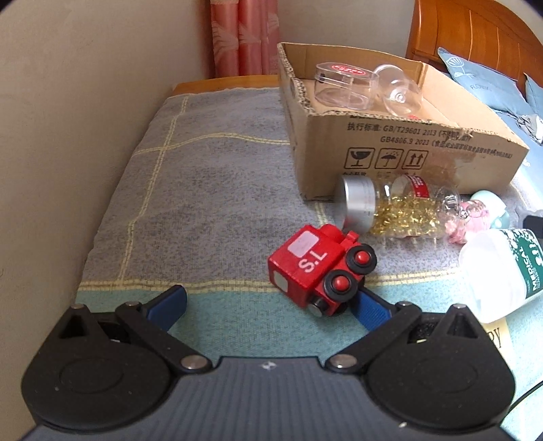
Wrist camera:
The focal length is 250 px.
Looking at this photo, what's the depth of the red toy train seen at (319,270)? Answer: 12.9cm
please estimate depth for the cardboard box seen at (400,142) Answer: 15.0cm
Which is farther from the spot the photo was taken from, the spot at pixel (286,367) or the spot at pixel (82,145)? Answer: the spot at pixel (82,145)
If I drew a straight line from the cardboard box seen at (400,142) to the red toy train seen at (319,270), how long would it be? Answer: 10.5cm
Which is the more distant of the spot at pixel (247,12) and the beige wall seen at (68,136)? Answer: the spot at pixel (247,12)
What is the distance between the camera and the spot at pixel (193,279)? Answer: 15.8cm
